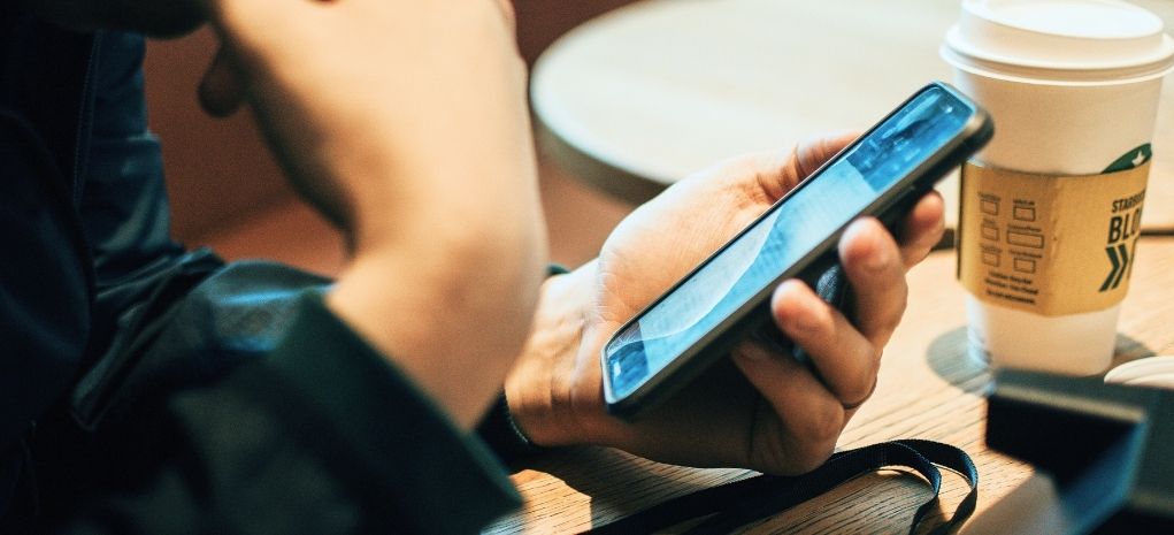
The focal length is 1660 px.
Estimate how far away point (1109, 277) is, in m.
0.547
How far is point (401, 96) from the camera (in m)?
0.382
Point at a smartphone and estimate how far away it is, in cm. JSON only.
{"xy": [787, 245], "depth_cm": 48.9}
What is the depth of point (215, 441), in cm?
39.6
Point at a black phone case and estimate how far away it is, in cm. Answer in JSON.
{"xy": [812, 273], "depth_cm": 47.2}
